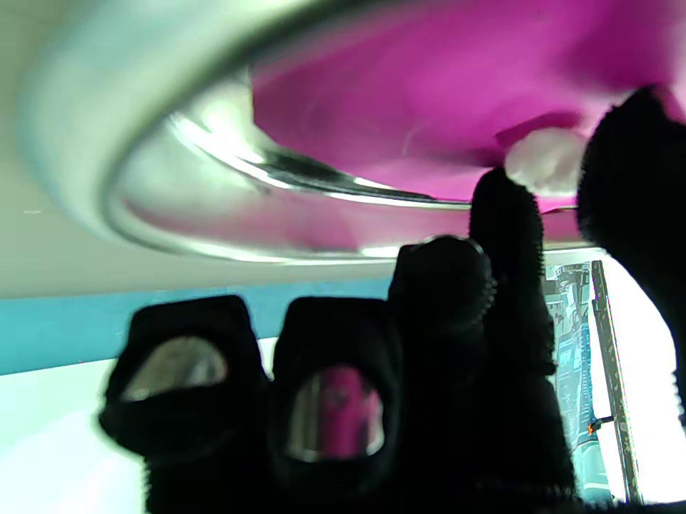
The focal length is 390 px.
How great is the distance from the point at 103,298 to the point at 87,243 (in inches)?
11.04

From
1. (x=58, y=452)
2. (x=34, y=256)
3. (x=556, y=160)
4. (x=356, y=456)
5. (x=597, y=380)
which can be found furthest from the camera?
(x=597, y=380)

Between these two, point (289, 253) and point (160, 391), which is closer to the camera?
point (160, 391)

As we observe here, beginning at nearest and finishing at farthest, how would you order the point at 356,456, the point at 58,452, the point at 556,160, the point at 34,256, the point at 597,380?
the point at 356,456, the point at 556,160, the point at 34,256, the point at 58,452, the point at 597,380

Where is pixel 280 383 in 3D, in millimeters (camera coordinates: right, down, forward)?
(-10, 20, 64)

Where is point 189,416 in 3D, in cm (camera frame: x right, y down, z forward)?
(-2.4, 2.5, 6.4)

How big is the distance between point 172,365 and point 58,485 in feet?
1.464

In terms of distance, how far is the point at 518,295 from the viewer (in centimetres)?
9.7

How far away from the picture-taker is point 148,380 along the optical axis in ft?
0.212

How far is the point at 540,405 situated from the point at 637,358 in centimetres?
135.5

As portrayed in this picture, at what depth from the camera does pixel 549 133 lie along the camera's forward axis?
82mm

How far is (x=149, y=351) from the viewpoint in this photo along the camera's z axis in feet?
0.220

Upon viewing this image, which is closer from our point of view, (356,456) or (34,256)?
(356,456)

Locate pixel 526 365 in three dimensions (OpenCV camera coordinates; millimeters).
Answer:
(46, 27, 93)

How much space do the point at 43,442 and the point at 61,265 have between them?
0.264 m

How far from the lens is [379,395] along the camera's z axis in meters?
0.062

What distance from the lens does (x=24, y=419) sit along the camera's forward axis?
0.385 meters

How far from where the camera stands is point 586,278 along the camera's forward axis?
1.050 metres

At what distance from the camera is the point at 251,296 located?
515 mm

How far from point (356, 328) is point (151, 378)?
3.3 cm

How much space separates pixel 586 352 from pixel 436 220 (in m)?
1.129

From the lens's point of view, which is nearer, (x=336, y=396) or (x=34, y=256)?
(x=336, y=396)

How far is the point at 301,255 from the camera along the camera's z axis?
100 millimetres
